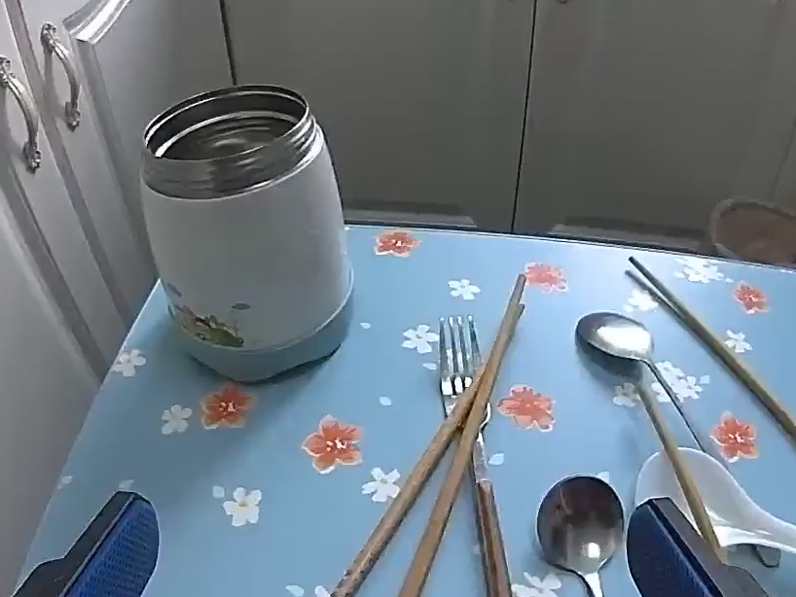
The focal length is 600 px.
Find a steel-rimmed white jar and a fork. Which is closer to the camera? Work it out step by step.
Steel-rimmed white jar: at (239, 194), depth ≈ 24.1 cm
Fork: at (460, 344), depth ≈ 33.1 cm
Compare the depths: 24.1 < 33.1
Closer to the camera: steel-rimmed white jar
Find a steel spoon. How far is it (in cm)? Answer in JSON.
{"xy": [580, 524], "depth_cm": 23.7}
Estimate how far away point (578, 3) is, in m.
0.708
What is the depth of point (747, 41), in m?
0.687
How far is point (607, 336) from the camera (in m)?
0.323
